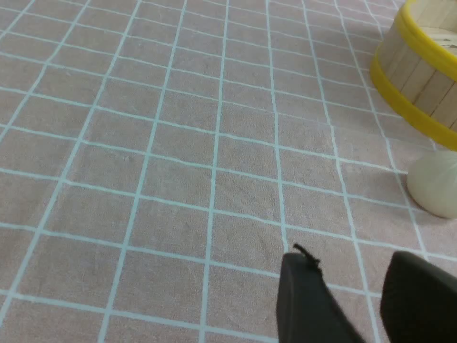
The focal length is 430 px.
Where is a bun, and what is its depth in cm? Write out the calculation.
Position in the image: (446, 184)
Edges: (445, 150), (445, 217)
Apparent size = 217 - 150 = 67 px
Physical size ≈ 4.8 cm
Depth = focal length * physical size / apparent size = 430 * 4.8 / 67 = 30.8 cm
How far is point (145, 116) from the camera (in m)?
0.325
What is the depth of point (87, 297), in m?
0.214
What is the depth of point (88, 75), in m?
0.347
